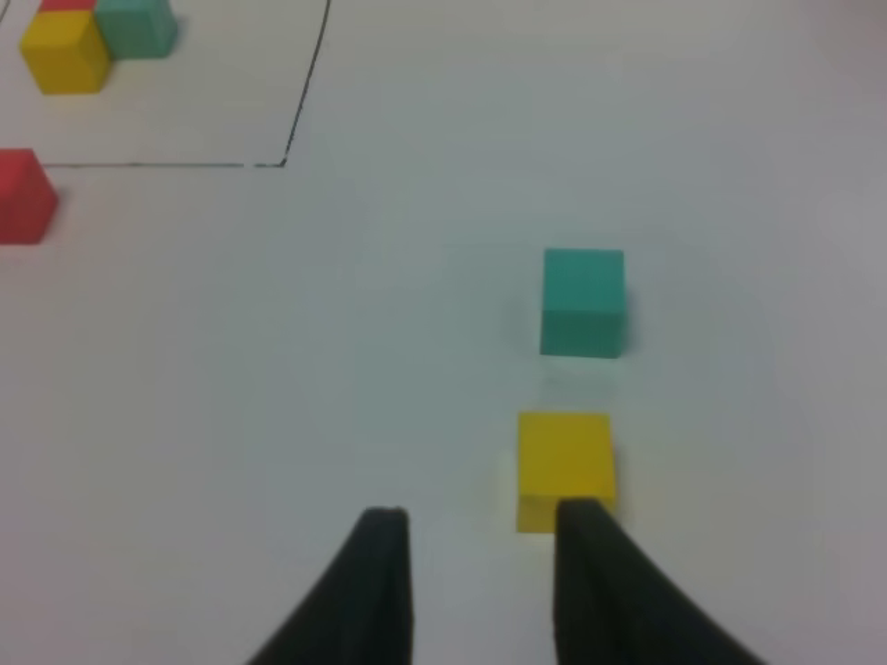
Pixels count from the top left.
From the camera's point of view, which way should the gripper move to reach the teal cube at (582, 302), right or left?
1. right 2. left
1

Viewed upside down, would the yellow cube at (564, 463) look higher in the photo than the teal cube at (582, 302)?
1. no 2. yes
2

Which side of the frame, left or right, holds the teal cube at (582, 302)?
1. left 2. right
2

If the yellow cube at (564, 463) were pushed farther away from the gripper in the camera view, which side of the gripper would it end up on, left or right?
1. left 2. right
2

